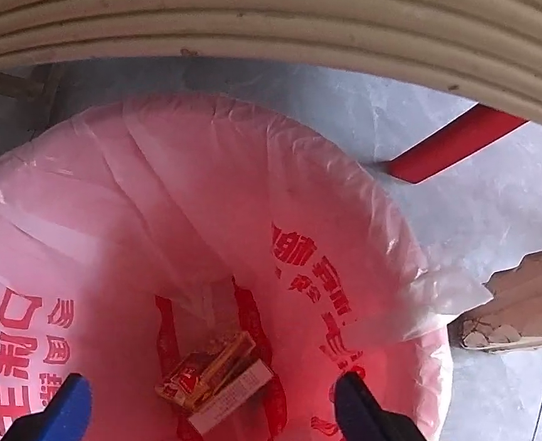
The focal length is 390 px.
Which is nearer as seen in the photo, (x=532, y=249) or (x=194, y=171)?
(x=194, y=171)

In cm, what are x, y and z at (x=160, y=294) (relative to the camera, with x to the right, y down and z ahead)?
(-10.8, 7.2, 36.2)

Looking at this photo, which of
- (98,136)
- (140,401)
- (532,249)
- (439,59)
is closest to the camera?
(439,59)

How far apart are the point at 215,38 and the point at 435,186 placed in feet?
1.399

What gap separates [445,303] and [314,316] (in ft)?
0.454

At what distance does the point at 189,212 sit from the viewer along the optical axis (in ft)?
0.815

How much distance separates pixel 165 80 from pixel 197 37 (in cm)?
49.9

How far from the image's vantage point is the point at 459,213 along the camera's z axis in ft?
1.431

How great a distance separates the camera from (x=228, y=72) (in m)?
0.529

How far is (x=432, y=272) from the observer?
0.136m

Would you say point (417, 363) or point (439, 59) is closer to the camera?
point (439, 59)

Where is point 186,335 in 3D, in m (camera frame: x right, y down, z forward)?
(-0.088, 0.120, 0.385)

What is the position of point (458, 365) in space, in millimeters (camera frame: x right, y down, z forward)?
(216, 151, 372)

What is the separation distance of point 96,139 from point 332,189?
0.119 meters

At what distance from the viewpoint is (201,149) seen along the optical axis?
0.192 m

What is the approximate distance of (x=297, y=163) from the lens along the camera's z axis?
0.169 meters

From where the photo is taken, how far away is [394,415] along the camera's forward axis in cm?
8.5

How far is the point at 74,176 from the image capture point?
0.636 ft

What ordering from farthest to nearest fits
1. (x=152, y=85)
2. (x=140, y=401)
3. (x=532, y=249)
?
(x=152, y=85)
(x=532, y=249)
(x=140, y=401)

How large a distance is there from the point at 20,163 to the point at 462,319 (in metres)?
0.427

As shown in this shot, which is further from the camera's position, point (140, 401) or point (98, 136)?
point (140, 401)

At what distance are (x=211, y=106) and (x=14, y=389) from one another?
21.0 centimetres

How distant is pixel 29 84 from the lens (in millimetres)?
512
